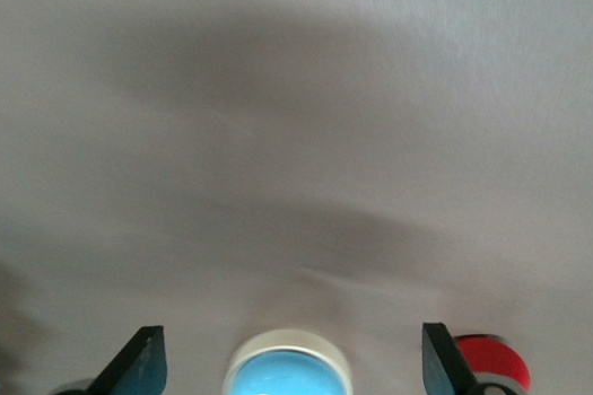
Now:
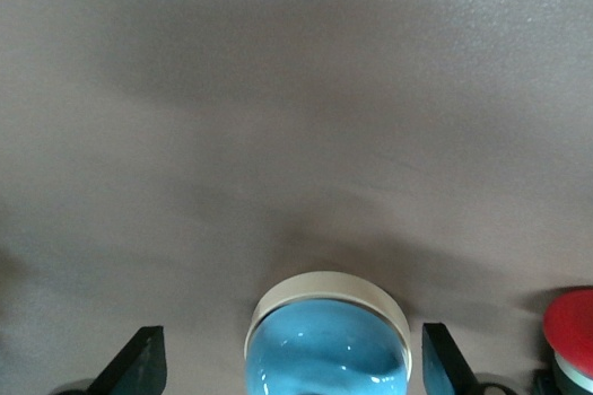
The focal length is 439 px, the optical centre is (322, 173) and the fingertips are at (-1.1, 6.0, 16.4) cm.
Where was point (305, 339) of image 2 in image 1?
[273, 381]
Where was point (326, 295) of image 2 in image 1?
[291, 348]
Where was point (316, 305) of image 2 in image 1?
[283, 356]
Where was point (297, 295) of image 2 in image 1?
[270, 347]
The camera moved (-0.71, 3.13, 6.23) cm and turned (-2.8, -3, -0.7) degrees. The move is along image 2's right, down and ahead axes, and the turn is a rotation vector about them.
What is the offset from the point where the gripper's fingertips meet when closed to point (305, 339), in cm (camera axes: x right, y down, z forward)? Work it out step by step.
In image 1: (273, 381)
Lens distortion: small, but the shift is too small to rely on once the turn is undone
Estimated depth ≈ 13.8 cm
Right of the camera = (x - centre x) * depth / focal length = (305 - 322) * 13.8 / 439 = -0.5 cm
Down from the camera = (y - centre y) * depth / focal length = (339 - 173) * 13.8 / 439 = 5.2 cm
From the fingertips = (right, down, depth) - fingertips = (-0.5, 5.2, 13.8) - (-1.1, 6.0, 16.4) = (0.6, -0.8, -2.6) cm
Would the fingertips close on that exact spot? maybe
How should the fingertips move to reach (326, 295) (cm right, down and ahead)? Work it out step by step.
In image 1: (291, 348)
Lens distortion: small
With the camera's turn undone = (291, 348) rotated by (2.8, 3, 0.7) degrees = (312, 323)
Parallax in y = 323 - 295 = 28 px
Pixels from centre = 323 - 173 = 150 px
Depth = (focal length * move down - pixels from centre * move ahead) / parallax = (439 * 3.13 - 150 * 6.23) / 28 = (1374.07 - 934.5) / 28 = 439.57 / 28 = 15.7 cm
Right of the camera = (x - centre x) * depth / focal length = (326 - 322) * 15.7 / 439 = 0.1 cm
Down from the camera = (y - centre y) * depth / focal length = (295 - 173) * 15.7 / 439 = 4.4 cm
From the fingertips = (right, down, depth) - fingertips = (0.1, 4.4, 15.7) - (-1.1, 6.0, 16.4) = (1.2, -1.6, -0.7) cm
Would the fingertips close on that exact spot? maybe
